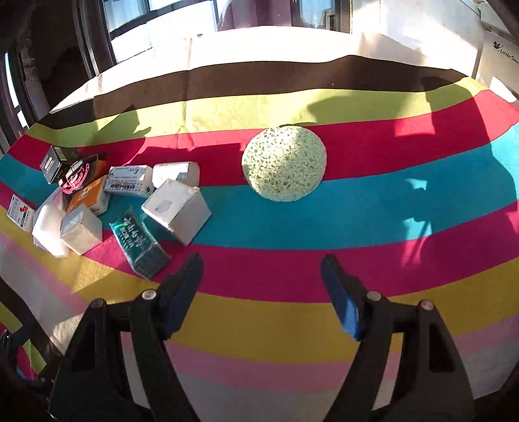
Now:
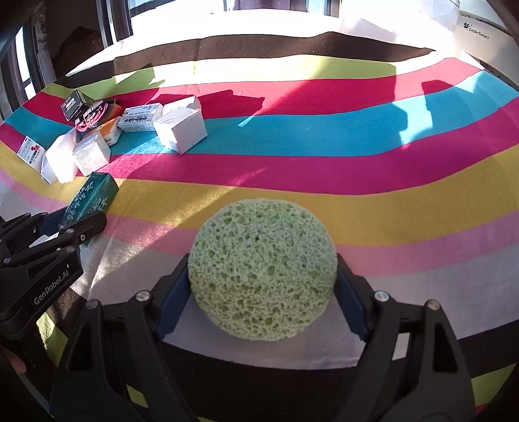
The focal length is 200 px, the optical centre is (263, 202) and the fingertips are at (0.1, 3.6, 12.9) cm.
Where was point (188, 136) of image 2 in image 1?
[189, 224]
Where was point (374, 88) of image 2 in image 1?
[409, 135]
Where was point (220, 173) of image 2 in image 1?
[232, 279]
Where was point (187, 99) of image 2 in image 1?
[179, 165]
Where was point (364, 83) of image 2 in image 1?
[394, 126]
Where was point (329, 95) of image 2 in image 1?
[357, 148]
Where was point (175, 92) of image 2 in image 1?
[165, 144]
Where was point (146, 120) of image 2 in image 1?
[134, 190]
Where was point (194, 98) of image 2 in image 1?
[188, 163]
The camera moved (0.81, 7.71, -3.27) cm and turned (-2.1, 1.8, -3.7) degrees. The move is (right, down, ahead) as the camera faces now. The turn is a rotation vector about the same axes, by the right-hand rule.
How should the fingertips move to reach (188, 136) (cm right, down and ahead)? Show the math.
In image 1: (189, 224)
Lens distortion: too large to triangulate
Depth by eye ≈ 19.0 cm
Right of the camera ≈ -7.8 cm
Down from the camera ≈ -6.8 cm
From the fingertips = (right, down, depth) - fingertips = (-7.8, -6.8, 19.0) - (0.1, 3.6, 12.9) = (-7.9, -10.4, 6.1) cm
Is that point where the fingertips would close? no
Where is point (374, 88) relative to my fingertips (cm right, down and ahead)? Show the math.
In image 1: (409, 135)
Lens distortion: too large to triangulate
Depth by eye ≈ 19.0 cm
Right of the camera ≈ 13.8 cm
Down from the camera ≈ -14.1 cm
From the fingertips = (right, down, depth) - fingertips = (13.8, -14.1, 19.0) - (0.1, 3.6, 12.9) = (13.7, -17.7, 6.1) cm
Is that point where the fingertips would close? no
